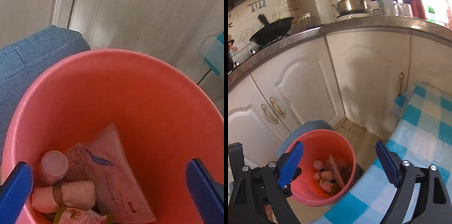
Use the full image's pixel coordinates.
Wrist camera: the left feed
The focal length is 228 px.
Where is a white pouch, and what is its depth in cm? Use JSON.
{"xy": [116, 172], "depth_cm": 30.5}
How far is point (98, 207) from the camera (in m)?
0.322
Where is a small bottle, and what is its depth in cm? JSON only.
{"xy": [55, 165], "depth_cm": 29.2}
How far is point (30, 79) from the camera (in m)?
0.238
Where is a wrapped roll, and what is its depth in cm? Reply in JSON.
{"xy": [68, 192], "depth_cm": 29.9}
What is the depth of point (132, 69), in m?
0.242
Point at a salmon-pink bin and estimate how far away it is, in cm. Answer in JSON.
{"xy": [149, 91], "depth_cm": 26.0}
